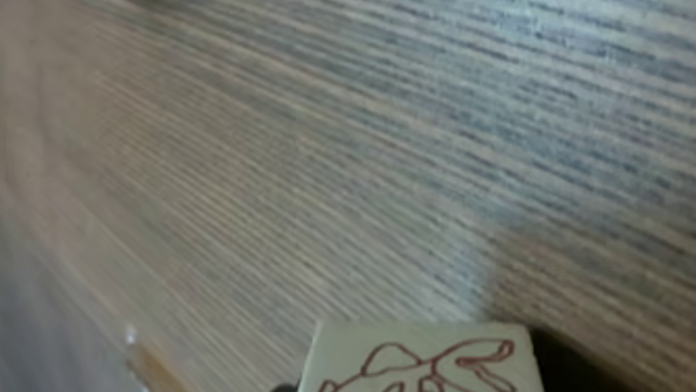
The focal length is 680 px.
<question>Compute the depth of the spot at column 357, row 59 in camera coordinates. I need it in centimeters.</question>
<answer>11.4</answer>
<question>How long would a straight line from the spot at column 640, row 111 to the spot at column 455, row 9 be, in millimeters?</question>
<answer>32</answer>
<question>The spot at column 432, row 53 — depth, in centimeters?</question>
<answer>10.1</answer>
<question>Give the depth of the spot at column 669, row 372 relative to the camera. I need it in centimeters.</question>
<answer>8.3</answer>
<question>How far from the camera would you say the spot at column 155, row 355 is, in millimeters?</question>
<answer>201</answer>
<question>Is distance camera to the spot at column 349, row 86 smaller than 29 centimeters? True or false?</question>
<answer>true</answer>
